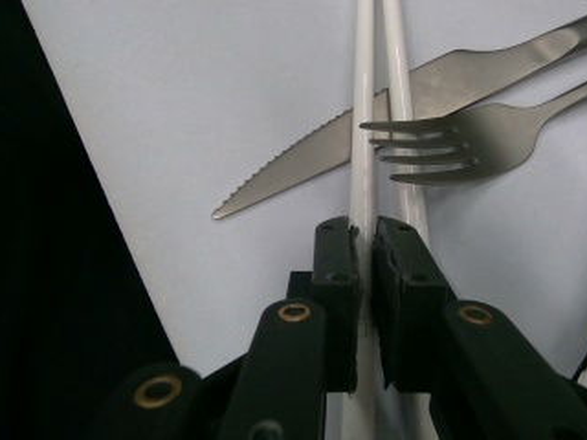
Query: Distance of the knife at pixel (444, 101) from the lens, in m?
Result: ~0.125 metres
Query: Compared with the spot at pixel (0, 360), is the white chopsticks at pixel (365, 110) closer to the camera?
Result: Yes
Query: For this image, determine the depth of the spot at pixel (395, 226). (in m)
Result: ~0.090 metres
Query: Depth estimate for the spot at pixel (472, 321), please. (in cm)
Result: ~6.2 centimetres
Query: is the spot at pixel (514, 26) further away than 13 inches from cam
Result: No
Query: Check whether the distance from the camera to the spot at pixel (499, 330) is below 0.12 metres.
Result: Yes
